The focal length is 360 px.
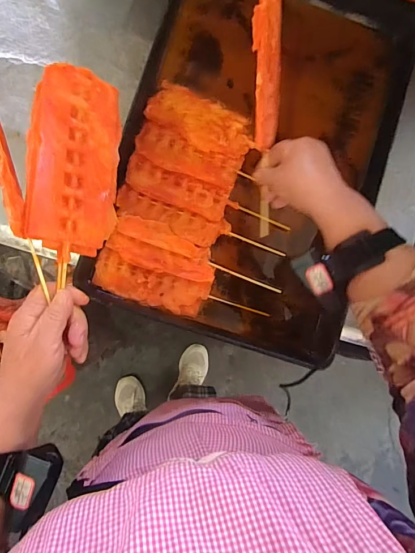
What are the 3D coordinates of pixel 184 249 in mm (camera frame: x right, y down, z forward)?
(-37, -41, 555)

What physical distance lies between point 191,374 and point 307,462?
3.047 ft

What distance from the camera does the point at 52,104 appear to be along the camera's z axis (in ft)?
1.095

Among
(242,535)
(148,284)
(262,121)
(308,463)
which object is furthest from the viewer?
(148,284)

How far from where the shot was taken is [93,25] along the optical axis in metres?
0.585

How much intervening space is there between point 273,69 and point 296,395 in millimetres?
1173

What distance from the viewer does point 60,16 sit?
576 mm

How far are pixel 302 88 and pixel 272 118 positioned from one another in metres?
0.251

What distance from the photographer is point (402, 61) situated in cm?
65.4

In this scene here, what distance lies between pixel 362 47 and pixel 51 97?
573mm

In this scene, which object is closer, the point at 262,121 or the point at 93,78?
the point at 93,78

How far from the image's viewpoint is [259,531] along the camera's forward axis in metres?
0.229

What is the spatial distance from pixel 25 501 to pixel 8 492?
0.069ft

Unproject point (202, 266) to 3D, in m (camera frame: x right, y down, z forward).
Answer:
(-0.009, -0.015, 0.559)

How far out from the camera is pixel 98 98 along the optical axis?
36.5 centimetres

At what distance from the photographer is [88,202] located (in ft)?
1.184

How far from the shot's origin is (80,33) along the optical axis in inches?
22.80

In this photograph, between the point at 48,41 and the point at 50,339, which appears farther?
the point at 48,41

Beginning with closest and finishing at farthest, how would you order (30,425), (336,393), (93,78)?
(30,425) → (93,78) → (336,393)

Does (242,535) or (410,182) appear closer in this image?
(242,535)

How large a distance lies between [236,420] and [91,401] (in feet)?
3.043

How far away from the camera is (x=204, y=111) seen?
0.594 meters

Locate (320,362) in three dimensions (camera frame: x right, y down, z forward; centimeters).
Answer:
(17.4, 13.6, 57.6)
